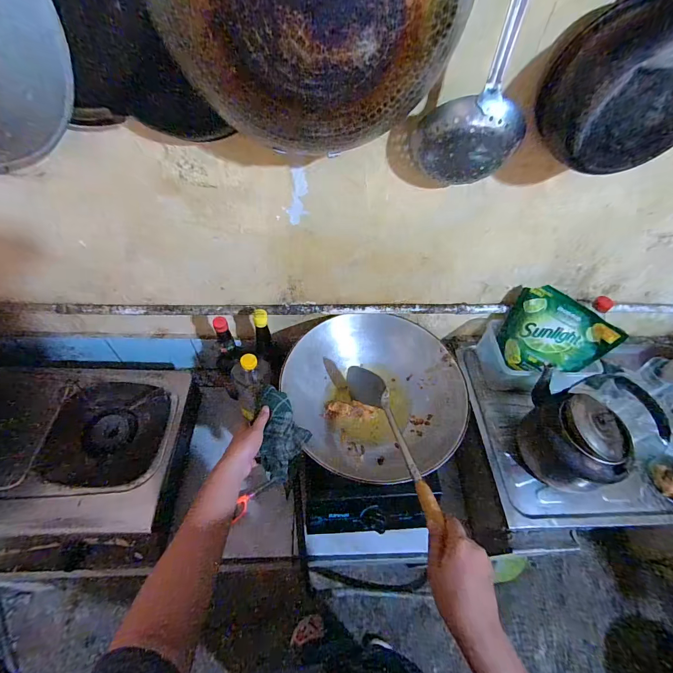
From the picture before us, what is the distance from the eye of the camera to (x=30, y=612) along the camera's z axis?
109.5 cm

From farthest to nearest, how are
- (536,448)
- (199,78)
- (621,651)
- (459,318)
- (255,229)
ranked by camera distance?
(621,651) → (459,318) → (536,448) → (255,229) → (199,78)

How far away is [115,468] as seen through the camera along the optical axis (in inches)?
27.48

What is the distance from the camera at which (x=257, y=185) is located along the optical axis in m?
0.561

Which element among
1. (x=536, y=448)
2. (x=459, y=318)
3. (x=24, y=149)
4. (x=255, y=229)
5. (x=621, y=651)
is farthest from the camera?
(x=621, y=651)

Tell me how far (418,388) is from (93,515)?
70.7cm

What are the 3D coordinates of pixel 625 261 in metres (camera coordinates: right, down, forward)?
(0.626, -0.163, 0.743)

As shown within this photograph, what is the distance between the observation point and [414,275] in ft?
2.486

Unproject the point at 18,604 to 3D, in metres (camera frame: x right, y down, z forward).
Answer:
(-1.009, 0.851, 1.088)

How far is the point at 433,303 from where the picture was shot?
79.9 centimetres

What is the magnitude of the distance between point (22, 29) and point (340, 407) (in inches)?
27.70

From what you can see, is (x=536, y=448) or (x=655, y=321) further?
(x=655, y=321)

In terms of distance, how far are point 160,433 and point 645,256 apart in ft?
3.641

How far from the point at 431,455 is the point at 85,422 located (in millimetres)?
724

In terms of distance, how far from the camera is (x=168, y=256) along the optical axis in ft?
2.287

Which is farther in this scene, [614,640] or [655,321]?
[614,640]

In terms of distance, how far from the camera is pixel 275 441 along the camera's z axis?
596mm

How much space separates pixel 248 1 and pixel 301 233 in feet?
1.209

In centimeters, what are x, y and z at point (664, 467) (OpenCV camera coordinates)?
(67.0, 26.8, 70.0)

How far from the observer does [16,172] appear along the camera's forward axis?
522mm

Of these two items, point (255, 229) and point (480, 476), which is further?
point (480, 476)

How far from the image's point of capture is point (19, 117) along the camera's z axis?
0.403 metres

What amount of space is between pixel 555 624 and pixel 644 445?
87.6 centimetres
